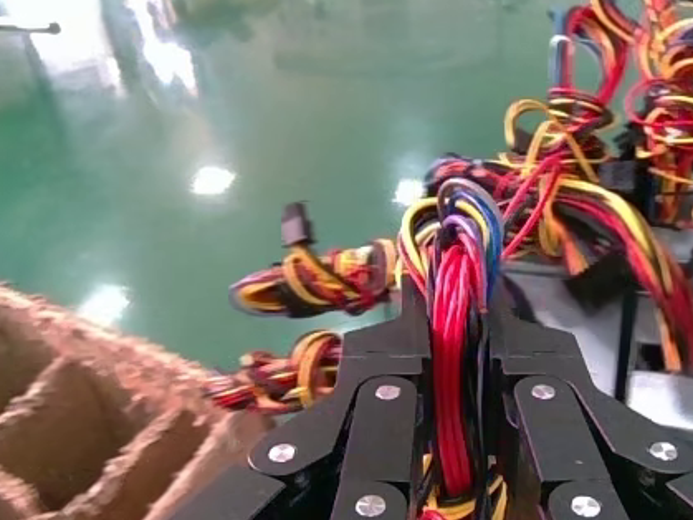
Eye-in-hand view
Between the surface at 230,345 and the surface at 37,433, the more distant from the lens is the surface at 230,345.
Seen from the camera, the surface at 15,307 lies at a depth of 1.7 feet.
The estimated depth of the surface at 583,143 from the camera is 1.3 feet.
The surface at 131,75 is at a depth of 11.8 feet.
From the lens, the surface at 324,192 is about 8.2 feet away.
